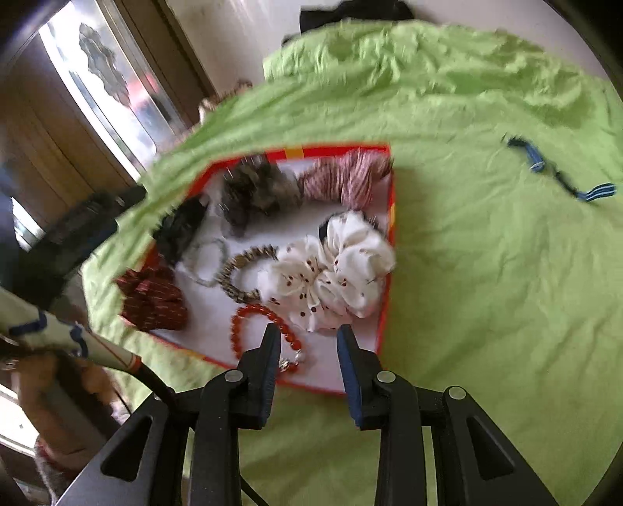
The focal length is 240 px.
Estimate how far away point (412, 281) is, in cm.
17.9
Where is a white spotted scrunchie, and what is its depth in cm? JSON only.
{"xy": [316, 283], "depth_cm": 16.1}
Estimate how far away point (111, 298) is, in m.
0.261
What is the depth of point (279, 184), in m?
0.224
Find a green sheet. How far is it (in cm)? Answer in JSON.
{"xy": [505, 306], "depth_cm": 14.2}
